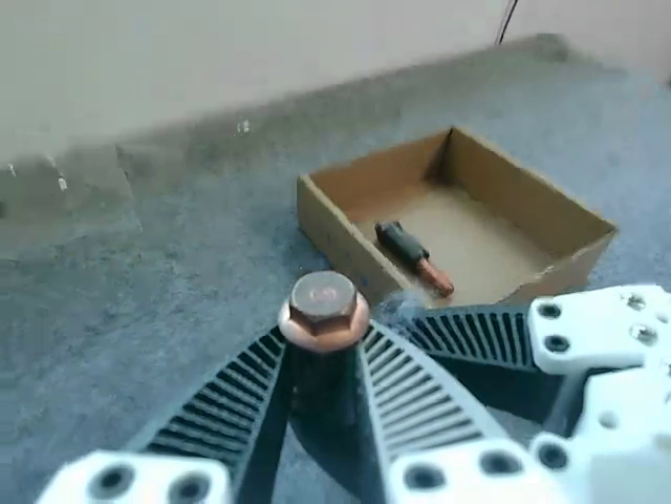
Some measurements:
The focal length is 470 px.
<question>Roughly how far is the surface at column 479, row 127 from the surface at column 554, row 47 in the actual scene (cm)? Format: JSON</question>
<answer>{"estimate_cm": 29.5}</answer>
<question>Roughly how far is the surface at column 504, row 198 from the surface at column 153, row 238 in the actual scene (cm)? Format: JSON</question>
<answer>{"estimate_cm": 31.8}</answer>
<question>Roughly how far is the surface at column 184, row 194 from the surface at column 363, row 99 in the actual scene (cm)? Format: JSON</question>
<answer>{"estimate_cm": 28.0}</answer>
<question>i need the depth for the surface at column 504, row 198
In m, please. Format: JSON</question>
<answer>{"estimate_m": 0.432}</answer>
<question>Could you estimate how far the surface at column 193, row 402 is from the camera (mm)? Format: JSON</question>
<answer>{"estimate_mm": 95}</answer>
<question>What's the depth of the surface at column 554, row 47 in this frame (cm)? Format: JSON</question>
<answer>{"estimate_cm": 75.6}</answer>
